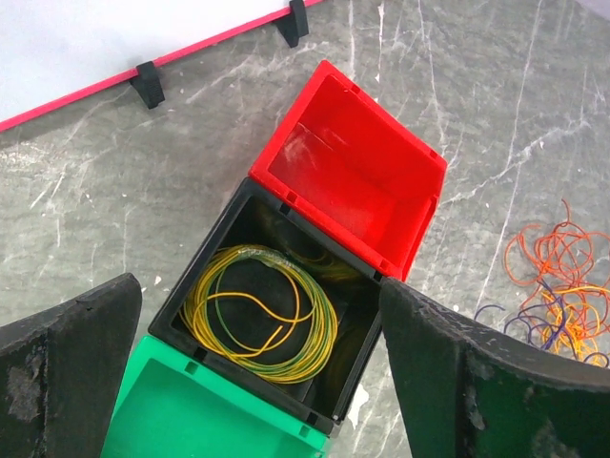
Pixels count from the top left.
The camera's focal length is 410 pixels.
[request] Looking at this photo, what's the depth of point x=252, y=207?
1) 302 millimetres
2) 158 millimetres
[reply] 1)
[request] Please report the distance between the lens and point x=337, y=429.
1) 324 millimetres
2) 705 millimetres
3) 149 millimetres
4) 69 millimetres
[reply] 1)
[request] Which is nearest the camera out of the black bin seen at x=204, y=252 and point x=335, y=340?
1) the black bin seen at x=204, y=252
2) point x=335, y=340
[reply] 1)
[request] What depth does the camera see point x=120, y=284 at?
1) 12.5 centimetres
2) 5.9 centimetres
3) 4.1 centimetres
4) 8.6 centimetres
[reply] 1)
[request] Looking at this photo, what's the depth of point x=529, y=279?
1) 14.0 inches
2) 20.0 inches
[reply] 2)
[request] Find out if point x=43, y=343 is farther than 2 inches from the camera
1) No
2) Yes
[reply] 2)
